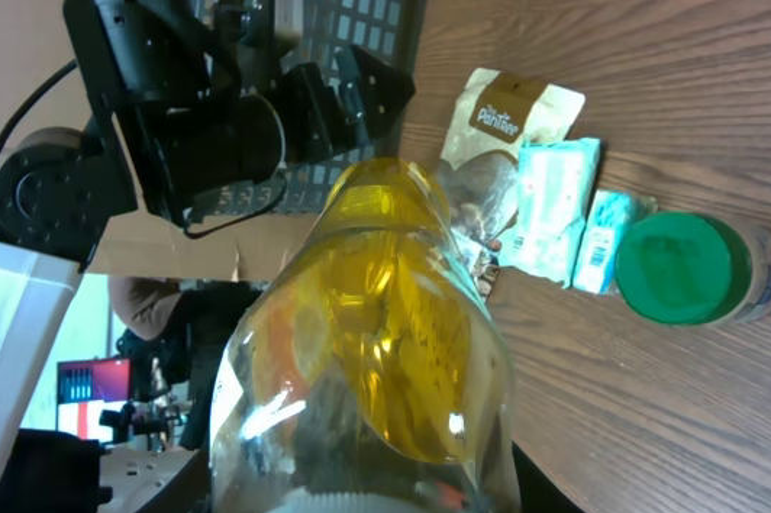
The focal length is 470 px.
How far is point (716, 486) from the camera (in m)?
0.313
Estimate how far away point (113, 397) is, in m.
2.811
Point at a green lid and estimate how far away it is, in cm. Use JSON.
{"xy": [684, 273], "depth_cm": 26.1}
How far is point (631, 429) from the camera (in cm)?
36.4
